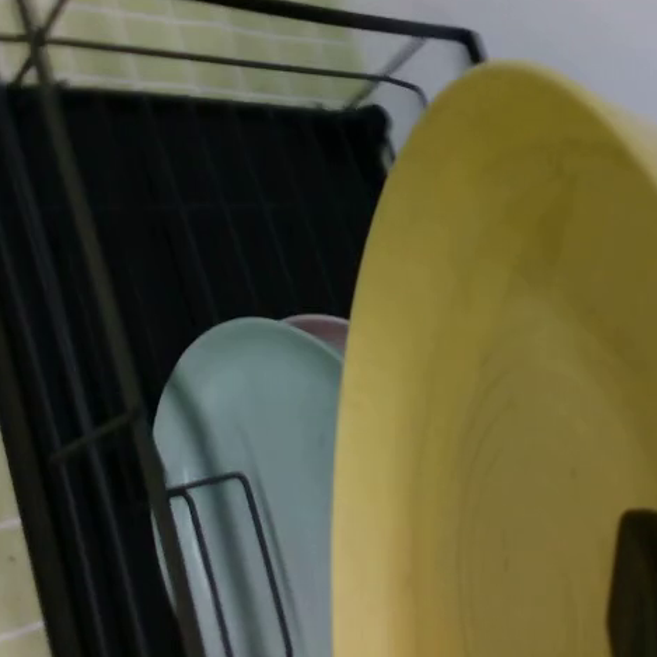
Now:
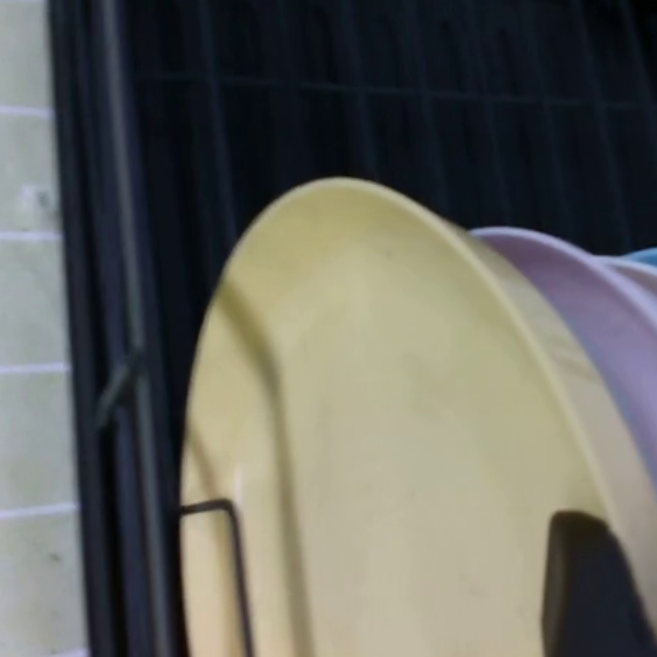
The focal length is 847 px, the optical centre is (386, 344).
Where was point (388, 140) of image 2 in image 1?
[204, 239]
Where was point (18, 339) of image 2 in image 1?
out of view
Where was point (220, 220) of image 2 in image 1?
[95, 306]
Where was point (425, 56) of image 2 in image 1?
[220, 177]
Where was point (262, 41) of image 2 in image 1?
[107, 175]
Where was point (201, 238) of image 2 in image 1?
[83, 320]
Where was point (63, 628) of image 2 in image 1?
[24, 605]
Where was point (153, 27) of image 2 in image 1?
[28, 170]
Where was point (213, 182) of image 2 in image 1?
[86, 279]
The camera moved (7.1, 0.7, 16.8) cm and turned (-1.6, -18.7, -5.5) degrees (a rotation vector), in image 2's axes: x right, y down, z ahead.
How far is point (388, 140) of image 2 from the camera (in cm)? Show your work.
Match in image 1: (204, 239)
Lens distortion: small
Corrected for the turn = (204, 239) rotated by (1.6, 18.7, 5.5) degrees = (495, 213)
Shift in x = 495 - 388 = 107 px
Pixels from centre = 495 - 386 = 109 px
Depth = (focal length * move right - pixels from centre * move ahead) / shift = (847 * 7.1 - 109 * 16.8) / 107 = (6013.7 - 1831.2) / 107 = 4182.5 / 107 = 39.1 cm
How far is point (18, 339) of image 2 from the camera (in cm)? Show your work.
Match in image 1: out of view, so can't triangulate
Depth ~ 32.5 cm
